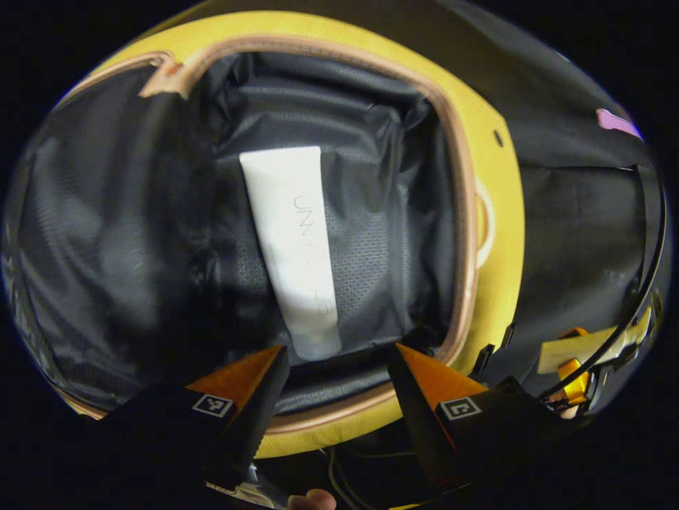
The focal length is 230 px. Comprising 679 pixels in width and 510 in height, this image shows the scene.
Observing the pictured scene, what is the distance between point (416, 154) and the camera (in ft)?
0.60

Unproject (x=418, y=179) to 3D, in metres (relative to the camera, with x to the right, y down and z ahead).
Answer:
(0.074, -0.081, 0.191)

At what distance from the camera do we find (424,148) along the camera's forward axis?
6.95 inches

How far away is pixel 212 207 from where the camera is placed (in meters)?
0.14

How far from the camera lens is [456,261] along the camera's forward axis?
0.559 feet

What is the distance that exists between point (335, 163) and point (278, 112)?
72 millimetres

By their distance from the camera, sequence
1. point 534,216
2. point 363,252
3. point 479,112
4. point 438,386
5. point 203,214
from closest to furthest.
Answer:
point 438,386 < point 203,214 < point 363,252 < point 479,112 < point 534,216

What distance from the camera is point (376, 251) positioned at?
199 millimetres

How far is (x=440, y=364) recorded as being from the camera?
102 millimetres

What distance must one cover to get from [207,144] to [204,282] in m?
0.11

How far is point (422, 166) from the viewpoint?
0.18m

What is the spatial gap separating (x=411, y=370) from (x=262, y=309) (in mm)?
120

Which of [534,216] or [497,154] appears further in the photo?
[534,216]

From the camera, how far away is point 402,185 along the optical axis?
7.93 inches

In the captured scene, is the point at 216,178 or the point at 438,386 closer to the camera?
the point at 438,386

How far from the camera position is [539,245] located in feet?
1.91

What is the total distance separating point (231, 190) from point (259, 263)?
0.07 m

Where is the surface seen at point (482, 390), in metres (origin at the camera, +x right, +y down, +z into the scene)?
(0.064, 0.070, 0.068)

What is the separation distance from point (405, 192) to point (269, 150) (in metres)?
0.13

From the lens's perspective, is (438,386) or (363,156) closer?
(438,386)

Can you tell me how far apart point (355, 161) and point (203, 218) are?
13.6 centimetres

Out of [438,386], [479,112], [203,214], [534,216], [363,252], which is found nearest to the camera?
[438,386]

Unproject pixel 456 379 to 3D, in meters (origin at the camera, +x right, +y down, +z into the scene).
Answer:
(0.057, 0.069, 0.083)
